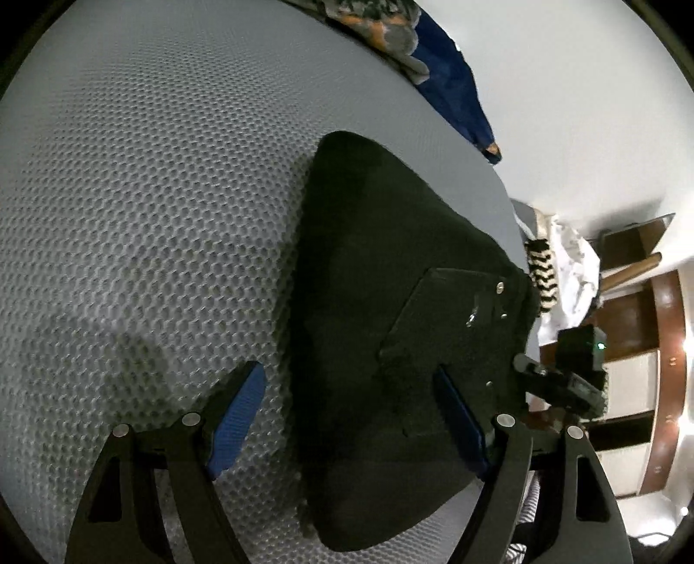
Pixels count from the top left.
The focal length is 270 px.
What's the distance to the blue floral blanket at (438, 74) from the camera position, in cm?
33.4
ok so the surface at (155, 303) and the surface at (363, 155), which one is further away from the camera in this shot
surface at (363, 155)
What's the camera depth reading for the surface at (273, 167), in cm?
13.0
